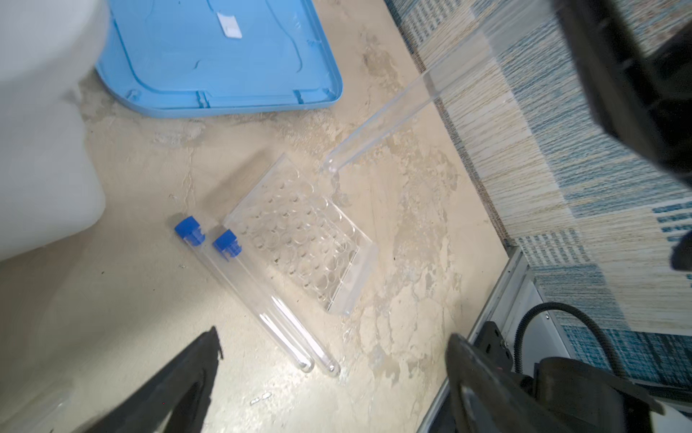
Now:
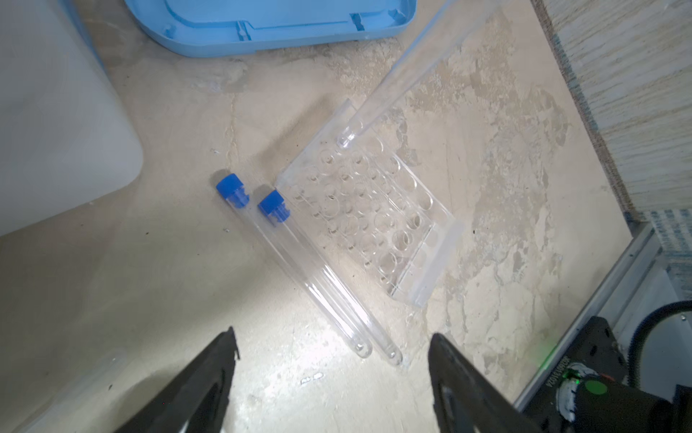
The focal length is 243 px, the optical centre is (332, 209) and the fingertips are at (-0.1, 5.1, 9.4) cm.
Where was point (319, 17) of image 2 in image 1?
[267, 91]
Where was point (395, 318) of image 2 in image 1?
[334, 336]
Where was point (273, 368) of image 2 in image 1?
[224, 392]
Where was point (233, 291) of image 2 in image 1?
[186, 323]
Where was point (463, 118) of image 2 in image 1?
[382, 170]
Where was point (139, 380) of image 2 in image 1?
[84, 421]
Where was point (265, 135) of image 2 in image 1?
[219, 183]
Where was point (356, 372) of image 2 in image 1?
[300, 388]
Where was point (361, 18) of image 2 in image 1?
[301, 94]
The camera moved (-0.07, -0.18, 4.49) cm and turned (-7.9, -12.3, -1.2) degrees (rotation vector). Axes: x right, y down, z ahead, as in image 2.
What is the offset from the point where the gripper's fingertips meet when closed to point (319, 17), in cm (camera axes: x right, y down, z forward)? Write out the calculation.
In image 1: (267, 91)
Lens distortion: small
Without the rotation = (267, 91) rotated by (7.9, 12.3, 1.2) degrees = (321, 50)
Disparity in y = 50 − 17 = 33 px
Pixels from centre = 50 − 209 = -159 px
Depth = (focal length × move down − pixels from centre × move ahead) / disparity = (243 × (-0.18) − (-159) × 4.49) / 33 = (-43.74 − (-713.91)) / 33 = 670.17 / 33 = 20.3 cm
Right of the camera ≈ -1.0 cm
Down from the camera ≈ -15.0 cm
Offset = (right, down, depth) − fingertips = (-1.0, -15.0, 20.3) − (-0.1, 5.1, 9.4) = (-0.9, -20.1, 10.9) cm
Would the fingertips close on that exact spot? no
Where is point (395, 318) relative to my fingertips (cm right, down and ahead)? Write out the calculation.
In image 1: (334, 336)
Lens distortion: small, but non-square pixels can throw off triangulation
Estimated depth ≈ 20.5 cm
Right of the camera ≈ 5.4 cm
Down from the camera ≈ 8.7 cm
Offset = (right, down, depth) − fingertips = (5.4, 8.7, 20.5) − (-0.1, 5.1, 9.4) = (5.5, 3.6, 11.1) cm
Would the fingertips close on that exact spot? no
